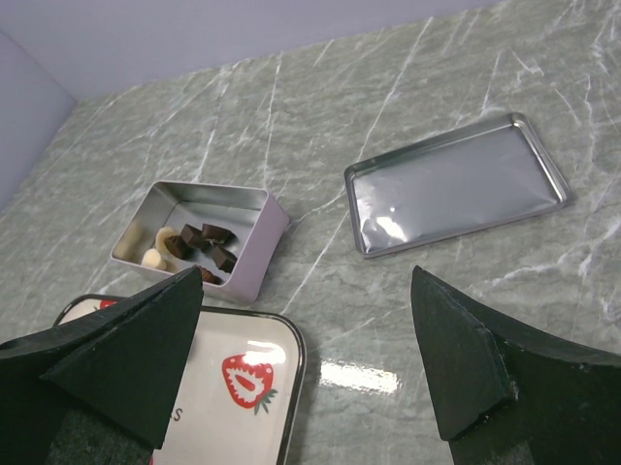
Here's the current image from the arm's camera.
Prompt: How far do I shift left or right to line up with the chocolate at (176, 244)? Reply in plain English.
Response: From here, 16.6 cm left.

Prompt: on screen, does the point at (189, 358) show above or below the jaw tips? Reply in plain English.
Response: In the picture, the point at (189, 358) is below the jaw tips.

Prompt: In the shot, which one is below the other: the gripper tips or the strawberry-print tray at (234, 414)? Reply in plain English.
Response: The strawberry-print tray at (234, 414) appears below the gripper tips in the shot.

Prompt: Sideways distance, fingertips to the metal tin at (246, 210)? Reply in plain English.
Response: Should be 8.3 cm left.

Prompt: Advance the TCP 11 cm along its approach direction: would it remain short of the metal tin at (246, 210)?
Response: yes

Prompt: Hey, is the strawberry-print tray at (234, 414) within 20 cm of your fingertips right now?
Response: no

